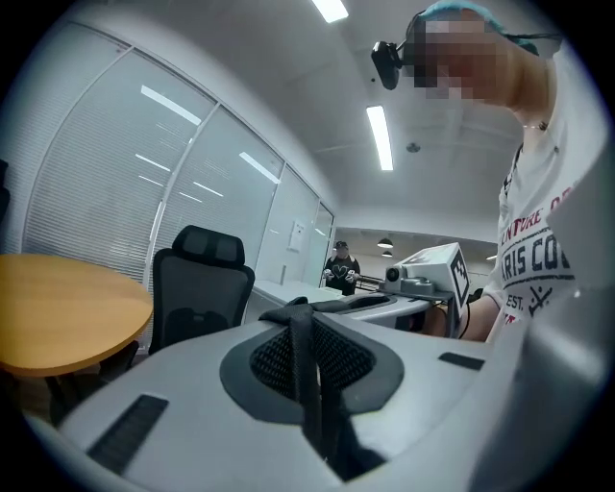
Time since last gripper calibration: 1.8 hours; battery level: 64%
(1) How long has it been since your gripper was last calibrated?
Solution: 1.8 hours
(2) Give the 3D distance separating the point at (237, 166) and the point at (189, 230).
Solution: 0.983 m
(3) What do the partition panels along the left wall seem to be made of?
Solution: Glass, with metal frames
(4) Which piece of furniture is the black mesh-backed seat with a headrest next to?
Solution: The round wooden-topped table
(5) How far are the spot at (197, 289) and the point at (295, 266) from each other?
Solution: 1.716 m
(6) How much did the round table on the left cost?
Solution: I can't tell the table's price from a photo.
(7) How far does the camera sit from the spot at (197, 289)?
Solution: 0.580 m
